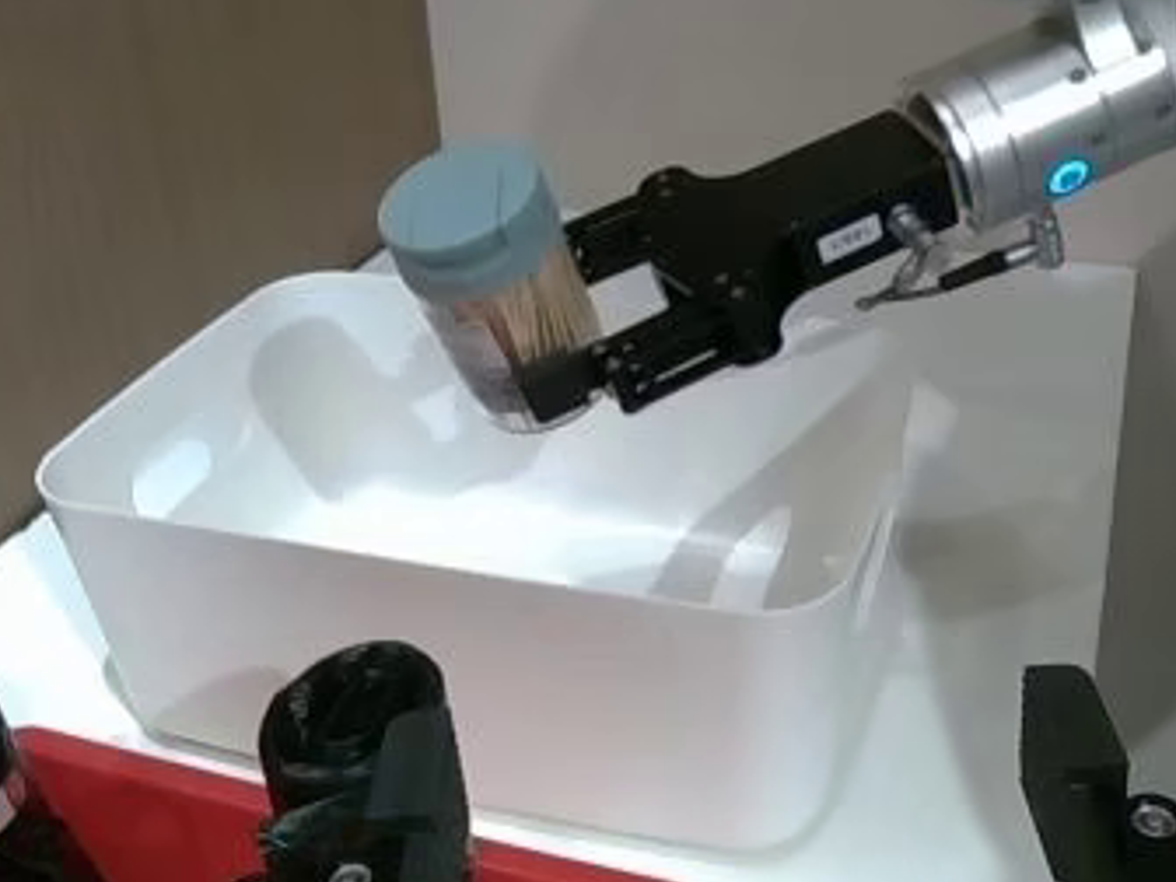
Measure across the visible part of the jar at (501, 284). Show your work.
True span ≈ 4.6 cm
Edge pixels: (428, 321), (568, 251)
Span in pixels = sqrt((568 - 428)^2 + (321 - 251)^2) = 157 px
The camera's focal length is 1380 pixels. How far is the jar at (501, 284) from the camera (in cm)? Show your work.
Distance = focal length * true span / span in pixels = 1380 * 4.6 / 157 = 40.4 cm
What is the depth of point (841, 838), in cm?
47.4
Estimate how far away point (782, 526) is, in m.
0.621
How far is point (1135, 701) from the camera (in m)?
1.039
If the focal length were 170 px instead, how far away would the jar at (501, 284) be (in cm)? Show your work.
Distance = focal length * true span / span in pixels = 170 * 4.6 / 157 = 5.0 cm
